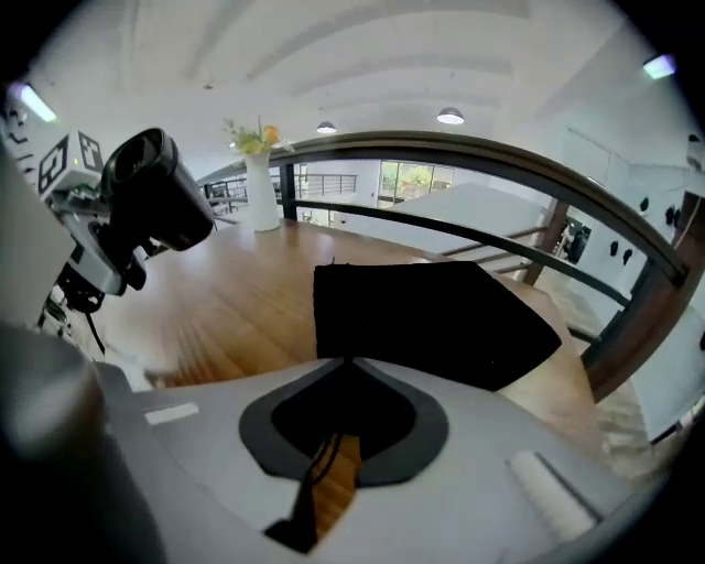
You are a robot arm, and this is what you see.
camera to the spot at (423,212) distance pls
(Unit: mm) 1777
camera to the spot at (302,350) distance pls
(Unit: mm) 180
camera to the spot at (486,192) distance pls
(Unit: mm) 1322
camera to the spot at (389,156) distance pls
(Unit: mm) 433
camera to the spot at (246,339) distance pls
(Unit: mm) 185
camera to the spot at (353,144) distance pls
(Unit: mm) 452
